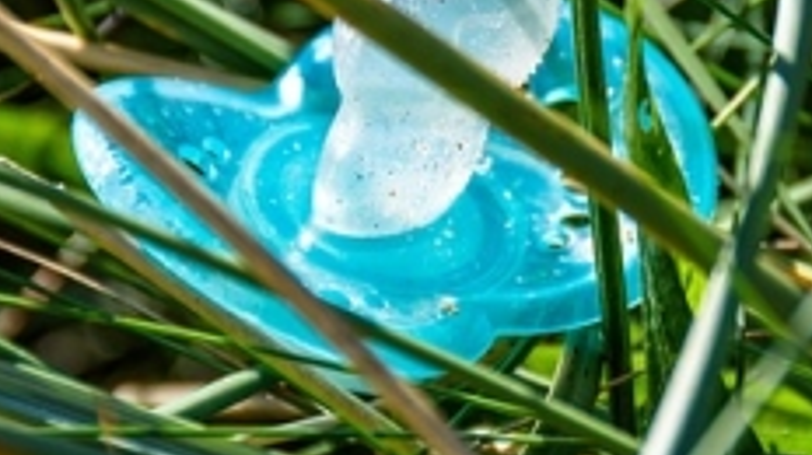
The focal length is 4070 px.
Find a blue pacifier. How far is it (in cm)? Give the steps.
Pixel: (404, 159)
Endpoints: (103, 201), (691, 96)
Size in the image = sqrt((691 - 103)**2 + (201 - 96)**2) = 597 px
Actual size ~ 4.0 cm
Distance from the camera = focal length * actual size / size in the image = 4070 * 4.0 / 597 = 27.3 cm
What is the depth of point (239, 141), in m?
0.28
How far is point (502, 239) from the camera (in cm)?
27.6
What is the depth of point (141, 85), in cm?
27.9
